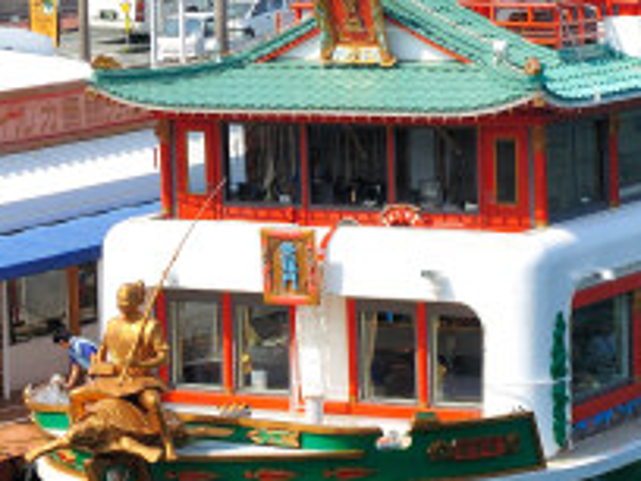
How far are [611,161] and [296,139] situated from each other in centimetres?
372

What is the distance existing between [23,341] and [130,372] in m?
7.60

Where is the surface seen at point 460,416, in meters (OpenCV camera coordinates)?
(1.56, 1.96, 26.11)

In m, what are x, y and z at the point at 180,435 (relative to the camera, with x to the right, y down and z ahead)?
(-1.47, 2.05, 24.93)

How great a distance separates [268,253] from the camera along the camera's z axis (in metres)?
26.5

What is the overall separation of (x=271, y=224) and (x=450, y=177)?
223cm

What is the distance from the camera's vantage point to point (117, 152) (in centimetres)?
3411

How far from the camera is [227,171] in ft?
92.4

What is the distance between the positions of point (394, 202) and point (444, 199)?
59cm

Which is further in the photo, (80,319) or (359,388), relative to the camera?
(80,319)

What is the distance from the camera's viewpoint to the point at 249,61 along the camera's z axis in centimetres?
2799

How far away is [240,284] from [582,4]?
5.37m

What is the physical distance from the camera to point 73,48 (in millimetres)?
71415

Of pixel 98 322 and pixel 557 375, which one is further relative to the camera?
pixel 98 322

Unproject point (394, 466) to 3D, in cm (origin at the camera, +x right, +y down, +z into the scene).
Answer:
(78, 239, 2485)

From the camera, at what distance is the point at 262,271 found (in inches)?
1053

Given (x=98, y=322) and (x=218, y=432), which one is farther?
(x=98, y=322)

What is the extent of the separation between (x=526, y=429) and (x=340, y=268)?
9.36 ft

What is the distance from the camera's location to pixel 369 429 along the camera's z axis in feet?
83.7

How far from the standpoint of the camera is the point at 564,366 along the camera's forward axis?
1018 inches

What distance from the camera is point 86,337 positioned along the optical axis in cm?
3158
